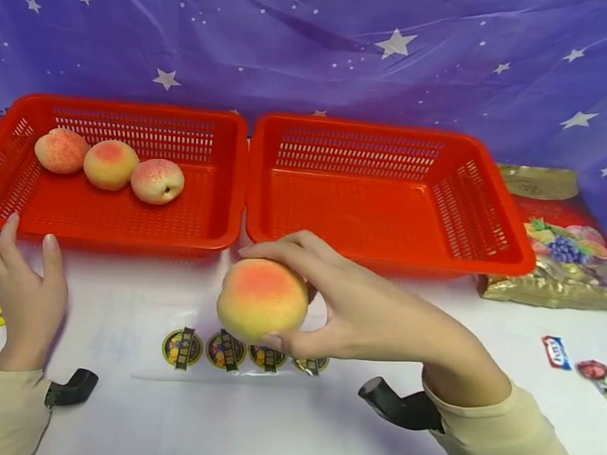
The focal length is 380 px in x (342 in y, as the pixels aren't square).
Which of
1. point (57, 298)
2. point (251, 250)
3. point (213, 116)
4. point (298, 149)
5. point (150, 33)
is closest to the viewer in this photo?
point (251, 250)

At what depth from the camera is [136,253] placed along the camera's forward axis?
0.503 metres

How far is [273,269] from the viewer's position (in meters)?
0.295

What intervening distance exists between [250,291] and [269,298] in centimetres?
1.5

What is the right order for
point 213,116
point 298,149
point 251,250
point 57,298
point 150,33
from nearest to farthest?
point 251,250
point 57,298
point 150,33
point 213,116
point 298,149

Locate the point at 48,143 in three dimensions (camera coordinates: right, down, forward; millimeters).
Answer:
(-364, -136, 484)

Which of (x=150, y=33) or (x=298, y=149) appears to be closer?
(x=150, y=33)

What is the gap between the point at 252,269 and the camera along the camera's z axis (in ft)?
0.963

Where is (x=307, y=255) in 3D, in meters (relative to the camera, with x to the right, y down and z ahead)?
(0.002, 0.024, 0.296)

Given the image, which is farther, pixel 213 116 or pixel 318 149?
pixel 318 149

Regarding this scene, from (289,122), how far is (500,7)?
0.925 feet

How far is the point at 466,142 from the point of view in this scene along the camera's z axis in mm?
625

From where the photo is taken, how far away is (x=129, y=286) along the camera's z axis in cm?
47.4

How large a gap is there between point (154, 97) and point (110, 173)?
163 mm

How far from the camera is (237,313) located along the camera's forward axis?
286mm

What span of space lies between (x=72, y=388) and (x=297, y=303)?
0.889 ft

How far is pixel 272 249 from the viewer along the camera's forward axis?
0.300 meters

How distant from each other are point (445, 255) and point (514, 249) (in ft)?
0.318

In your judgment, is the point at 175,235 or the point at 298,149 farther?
the point at 298,149

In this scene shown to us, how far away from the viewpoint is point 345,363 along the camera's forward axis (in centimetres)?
48.2

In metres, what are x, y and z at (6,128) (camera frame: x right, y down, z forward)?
(-0.400, -0.151, 0.443)

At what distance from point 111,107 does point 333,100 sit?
339 millimetres

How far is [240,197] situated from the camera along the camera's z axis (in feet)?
1.562
